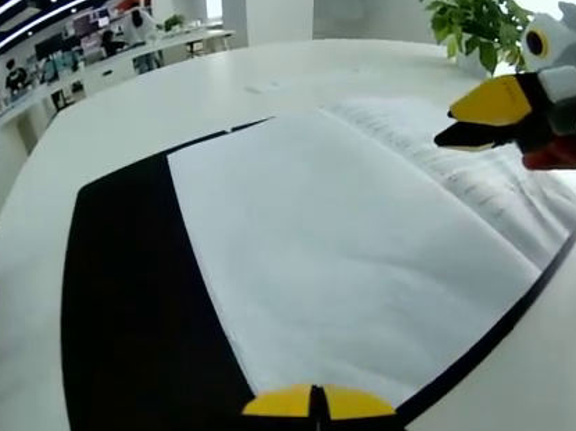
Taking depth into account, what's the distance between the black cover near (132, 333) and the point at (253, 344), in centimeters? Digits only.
7.3
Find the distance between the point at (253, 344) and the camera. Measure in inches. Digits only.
5.2
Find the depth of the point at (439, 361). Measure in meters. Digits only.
0.114
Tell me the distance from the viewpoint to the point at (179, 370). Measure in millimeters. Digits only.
123
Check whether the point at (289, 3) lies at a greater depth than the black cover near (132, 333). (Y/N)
Y
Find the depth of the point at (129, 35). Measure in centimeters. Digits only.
309.9
